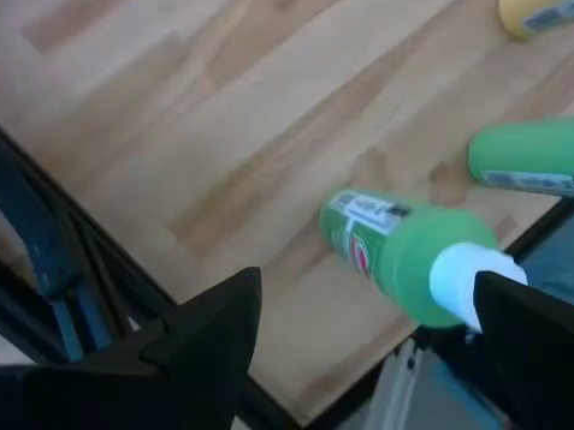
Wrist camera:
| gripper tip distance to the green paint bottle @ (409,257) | 2 inches |
